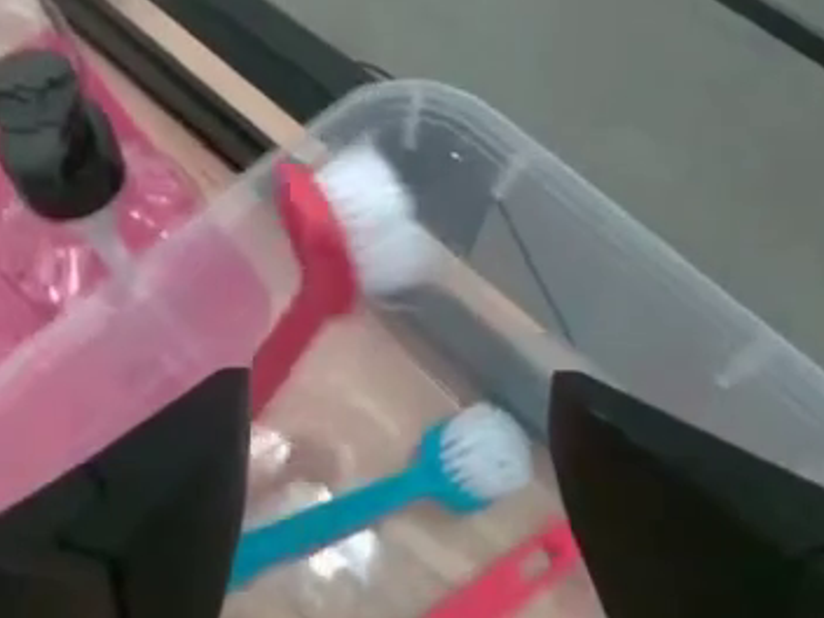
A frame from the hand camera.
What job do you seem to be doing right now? Moving brushes at a plastic bin
What's the along-axis gap between the gripper tips and the blue brush at pixel (385,490)? [centimeters] Answer in a sentence. Along where the gripper points, the separation between its tips and the blue brush at pixel (385,490) is 17.0 cm.
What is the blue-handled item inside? A clear plastic bin
Check the wrist cam and decide if the hand goes up or down to aim at the blue brush at pixel (385,490). Answer in a sentence. For pointing at the blue brush at pixel (385,490), the required shift in the wrist image is down.
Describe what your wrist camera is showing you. Two dark gripper fingers reach over a clear plastic bin holding a red brush and a blue brush with white bristles, with a pink bottle with a black top beside the bin.
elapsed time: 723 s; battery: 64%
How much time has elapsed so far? 723 seconds have elapsed.
